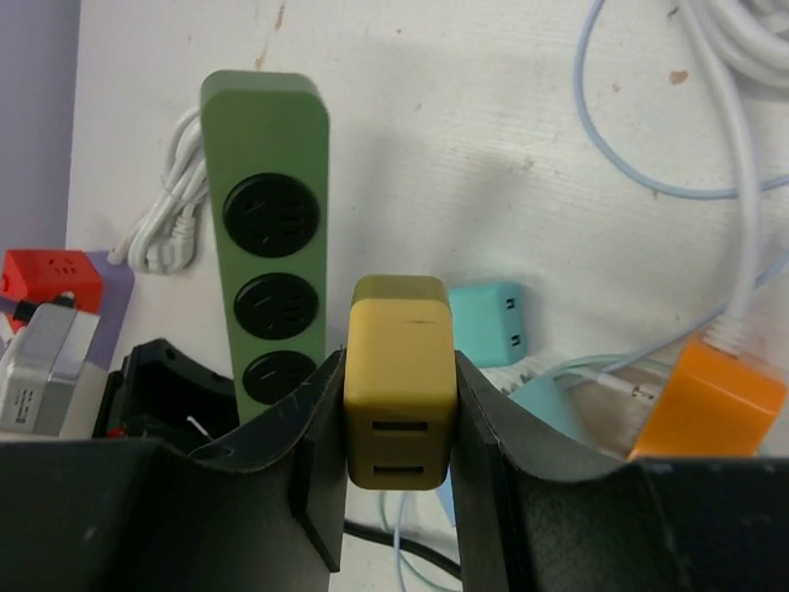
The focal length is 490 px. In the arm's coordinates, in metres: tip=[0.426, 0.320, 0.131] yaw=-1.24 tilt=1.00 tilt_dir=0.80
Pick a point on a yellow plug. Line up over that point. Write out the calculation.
Yellow plug: pixel (401, 379)
Going straight down, the gripper lands at: (525, 335)
Offset right in the image ≈ 0.023 m (as if seen from straight overhead; perspective puts the point's pixel left of the landing spot)
Offset up in the image ≈ 0.002 m
Image right, in the arm's axes = (cos(yaw), sin(yaw)) = (cos(-1.24), sin(-1.24)) = (0.325, -0.946)
Image up, in the arm's axes = (-sin(yaw), cos(yaw)) = (0.946, 0.325)
Move = offset right · image right + offset up · image up = 0.023 · (0.325, -0.946) + 0.002 · (0.946, 0.325) = (0.009, -0.021) m
New position = tip + move = (0.426, 0.320) + (0.009, -0.021) = (0.435, 0.299) m
Distance to move = √(0.009² + (-0.021)²) = 0.023 m
Already lined up (within 0.02 m)? 0.023 ≥ 0.02, so no
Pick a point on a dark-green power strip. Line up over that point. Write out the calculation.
Dark-green power strip: pixel (264, 120)
Going straight down, the gripper lands at: (525, 335)
Offset right in the image ≈ -0.049 m
Offset up in the image ≈ 0.080 m
Image right, in the arm's axes = (cos(yaw), sin(yaw)) = (cos(-1.24), sin(-1.24)) = (0.325, -0.946)
Image up, in the arm's axes = (-sin(yaw), cos(yaw)) = (0.946, 0.325)
Move = offset right · image right + offset up · image up = -0.049 · (0.325, -0.946) + 0.080 · (0.946, 0.325) = (0.060, 0.072) m
New position = tip + move = (0.426, 0.320) + (0.060, 0.072) = (0.486, 0.392) m
Distance to move = √(0.060² + 0.072²) = 0.094 m
Already lined up (within 0.02 m)? 0.094 ≥ 0.02, so no
